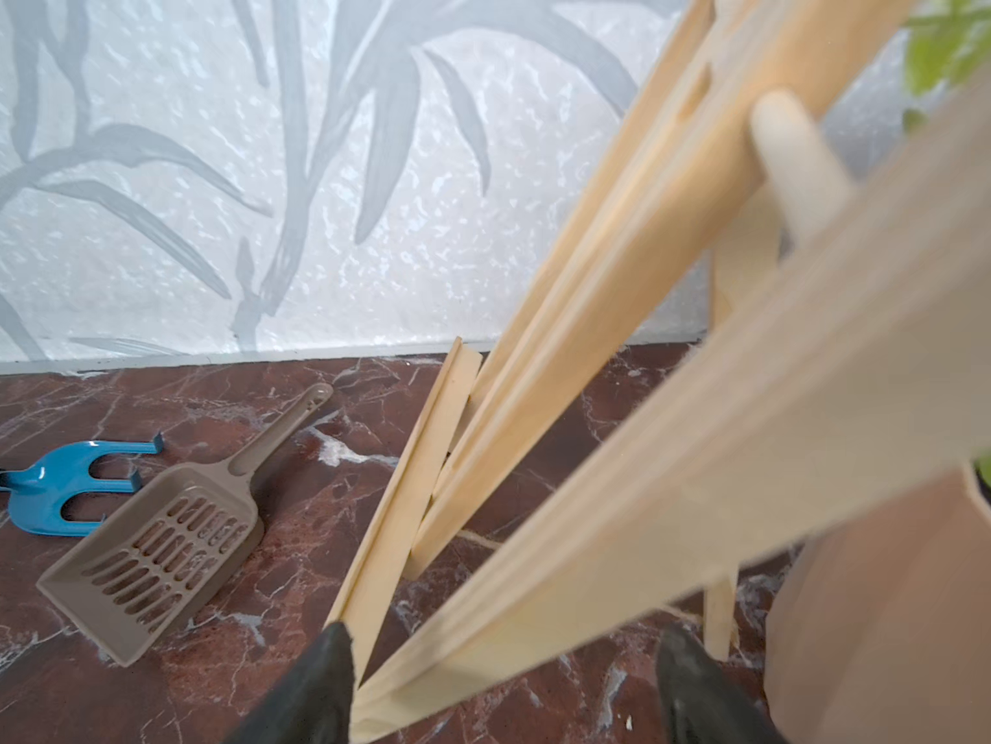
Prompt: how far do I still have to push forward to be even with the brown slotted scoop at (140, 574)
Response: 5.3 in.

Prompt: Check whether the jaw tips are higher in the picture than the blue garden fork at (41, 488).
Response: Nope.

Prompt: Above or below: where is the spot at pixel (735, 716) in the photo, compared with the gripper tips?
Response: Below.

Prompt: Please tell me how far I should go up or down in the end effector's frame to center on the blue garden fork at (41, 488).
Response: Down: 4.3 in.

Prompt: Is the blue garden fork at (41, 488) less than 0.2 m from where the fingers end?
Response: Nope.

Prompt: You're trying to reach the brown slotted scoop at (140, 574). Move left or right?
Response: Left.

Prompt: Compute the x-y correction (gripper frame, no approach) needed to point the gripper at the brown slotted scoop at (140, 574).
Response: Left: 9.1 in, down: 5.2 in.

